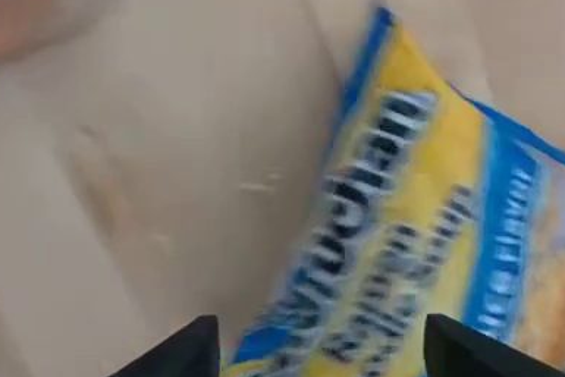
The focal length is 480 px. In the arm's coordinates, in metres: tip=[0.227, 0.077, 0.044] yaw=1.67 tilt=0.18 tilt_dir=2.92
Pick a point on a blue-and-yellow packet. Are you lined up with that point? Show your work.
Blue-and-yellow packet: pixel (398, 289)
Where the gripper would land: (319, 312)
Offset right in the picture ≈ 0.021 m
Offset up in the picture ≈ 0.005 m
Picture right, in the arm's axes = (cos(yaw), sin(yaw)) = (cos(1.67), sin(1.67)) = (-0.099, 0.995)
Picture up, in the arm's axes = (-sin(yaw), cos(yaw)) = (-0.995, -0.099)
Move = offset right · picture right + offset up · picture up = 0.021 · (-0.099, 0.995) + 0.005 · (-0.995, -0.099) = (-0.007, 0.020) m
Goal = tip + move = (0.227, 0.077) + (-0.007, 0.020) = (0.220, 0.097) m
Length of the move = √((-0.007)² + 0.020²) = 0.021 m
Lined up (within 0.02 m)? 0.021 ≥ 0.02, so no
